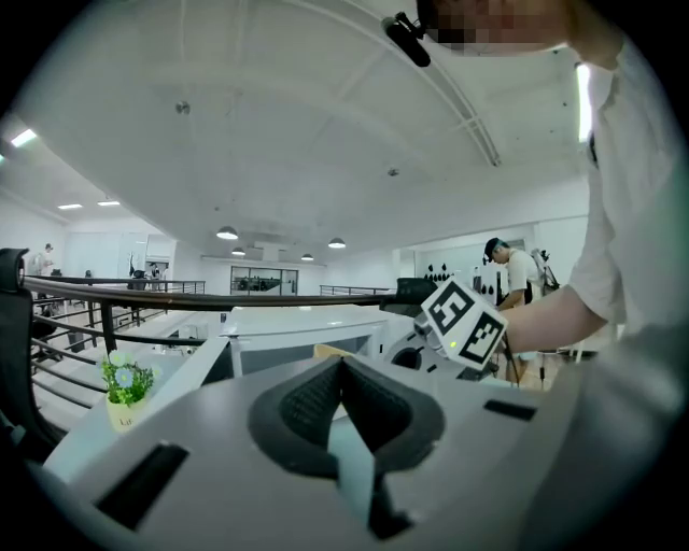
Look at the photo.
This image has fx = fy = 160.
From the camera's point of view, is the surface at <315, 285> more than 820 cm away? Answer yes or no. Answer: no
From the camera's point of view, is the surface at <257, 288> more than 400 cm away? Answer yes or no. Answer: yes
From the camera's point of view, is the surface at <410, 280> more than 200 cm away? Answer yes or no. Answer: no
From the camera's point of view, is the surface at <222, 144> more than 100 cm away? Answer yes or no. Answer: yes
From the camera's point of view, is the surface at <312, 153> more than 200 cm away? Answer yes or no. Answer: yes
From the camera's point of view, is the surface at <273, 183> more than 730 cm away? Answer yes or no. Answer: no
